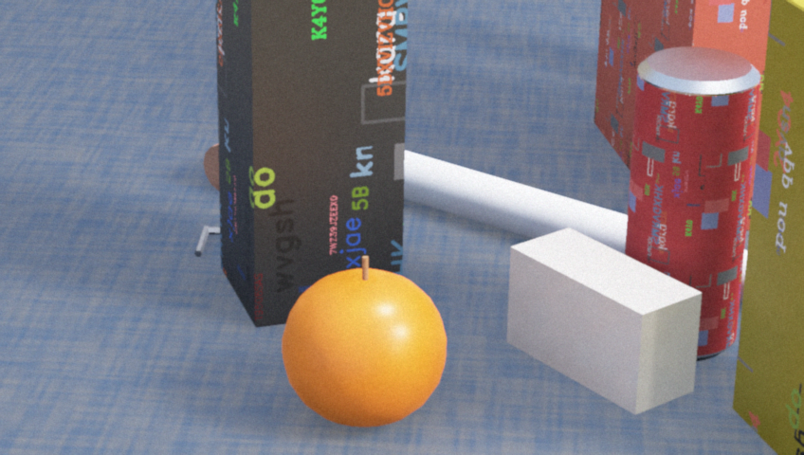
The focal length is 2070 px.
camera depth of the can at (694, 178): 888 millimetres.
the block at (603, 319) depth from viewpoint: 886 millimetres.
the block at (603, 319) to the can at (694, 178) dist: 72 millimetres.
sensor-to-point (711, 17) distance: 1009 millimetres.
